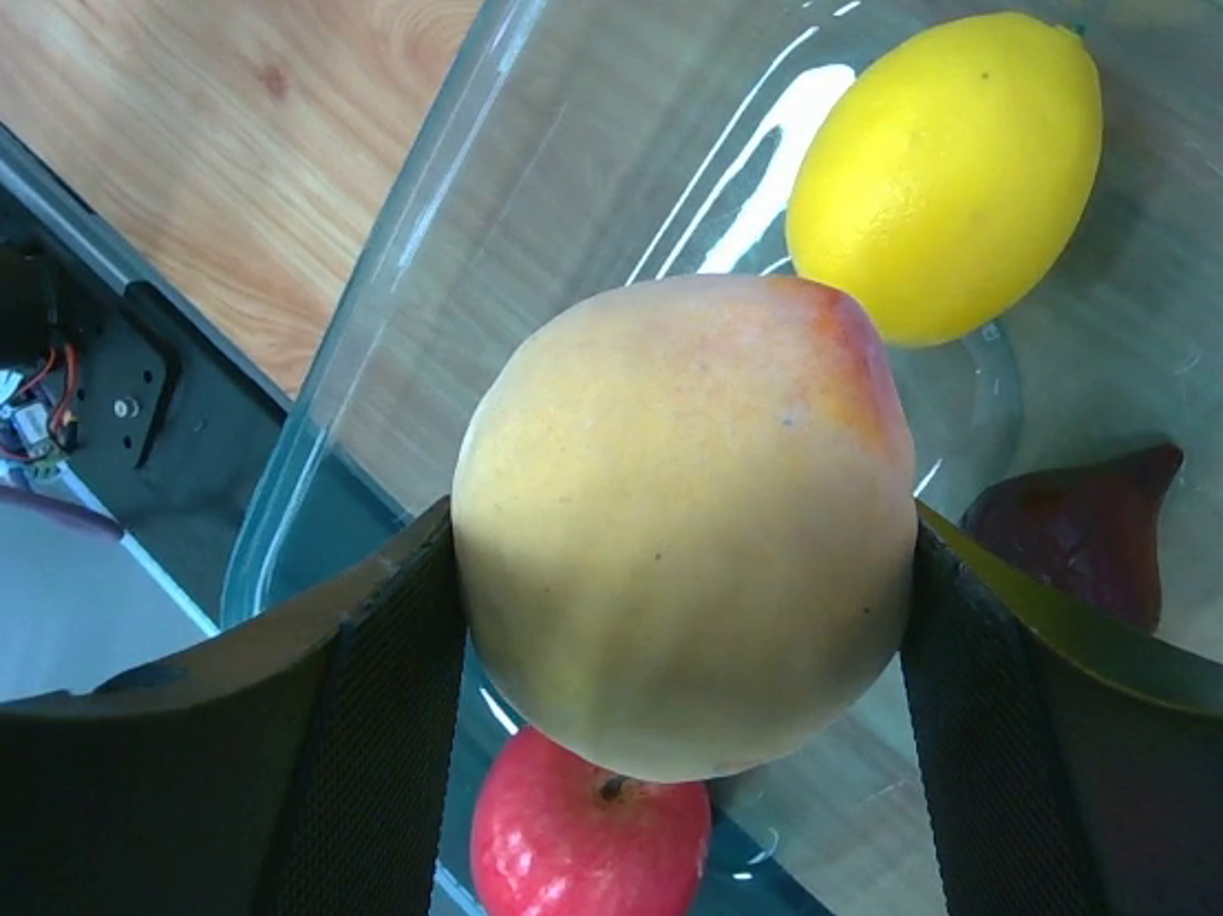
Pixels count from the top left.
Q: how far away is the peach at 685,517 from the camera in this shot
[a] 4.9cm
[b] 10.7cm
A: b
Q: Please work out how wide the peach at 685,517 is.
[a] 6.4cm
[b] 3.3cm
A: a
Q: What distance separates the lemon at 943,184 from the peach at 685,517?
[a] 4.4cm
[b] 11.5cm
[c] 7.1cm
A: b
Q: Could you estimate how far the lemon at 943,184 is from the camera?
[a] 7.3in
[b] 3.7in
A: a
